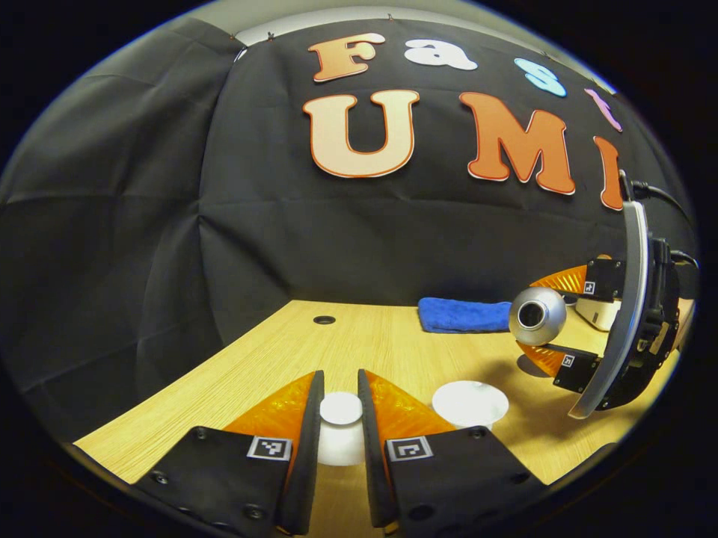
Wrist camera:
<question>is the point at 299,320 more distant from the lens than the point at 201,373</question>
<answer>Yes</answer>
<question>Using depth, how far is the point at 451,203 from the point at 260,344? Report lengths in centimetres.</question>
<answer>57.4 cm</answer>
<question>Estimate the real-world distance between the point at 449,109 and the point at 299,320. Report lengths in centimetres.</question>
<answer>75.0 cm</answer>
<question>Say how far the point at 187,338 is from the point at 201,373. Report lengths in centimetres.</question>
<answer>36.4 cm</answer>
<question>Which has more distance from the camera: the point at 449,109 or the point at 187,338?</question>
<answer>The point at 187,338</answer>
